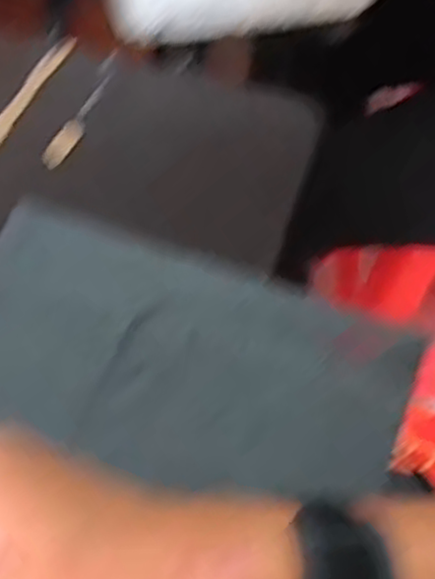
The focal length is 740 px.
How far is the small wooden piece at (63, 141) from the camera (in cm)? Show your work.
Opposite edges: (83, 121), (45, 167)
Physical span ≈ 4.3 cm
Apparent span = √((83 - 45)² + (167 - 121)²) = 60 px
Depth = focal length · physical span / apparent span = 740 · 4.3 / 60 = 53.0 cm
